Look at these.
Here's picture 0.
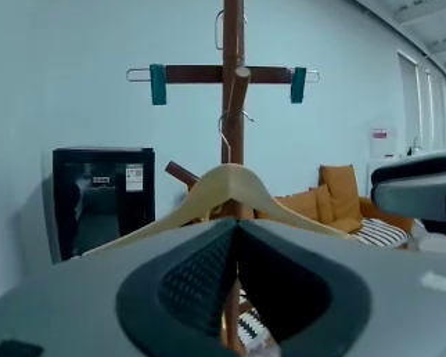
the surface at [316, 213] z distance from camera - 1.55 meters
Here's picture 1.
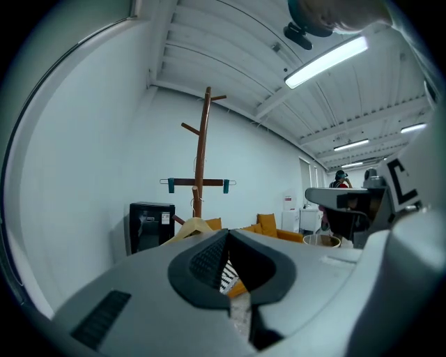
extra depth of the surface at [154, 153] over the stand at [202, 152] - 0.76 meters
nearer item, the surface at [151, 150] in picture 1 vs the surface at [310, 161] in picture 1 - the surface at [151, 150] in picture 1
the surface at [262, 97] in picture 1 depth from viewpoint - 1.64 meters
